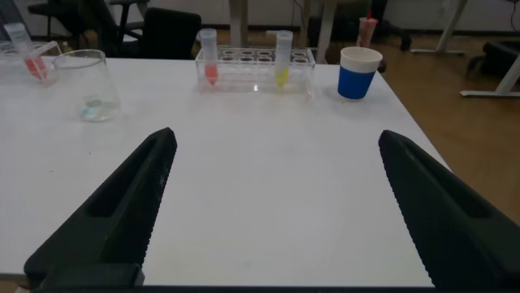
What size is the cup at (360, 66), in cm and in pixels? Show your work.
Real size ≈ 10.5 cm
Opposite edges: (358, 98), (362, 47)
Apparent size = √((362 − 358)² + (98 − 47)²) = 51 px
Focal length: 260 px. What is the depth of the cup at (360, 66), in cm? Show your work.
Depth = focal length × real size / apparent size = 260 × 10.5 / 51 = 53.5 cm
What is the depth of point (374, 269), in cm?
28.8
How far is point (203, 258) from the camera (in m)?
0.294
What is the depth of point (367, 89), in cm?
54.4
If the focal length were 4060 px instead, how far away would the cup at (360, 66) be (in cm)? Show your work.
Depth = focal length × real size / apparent size = 4060 × 10.5 / 51 = 835.9 cm
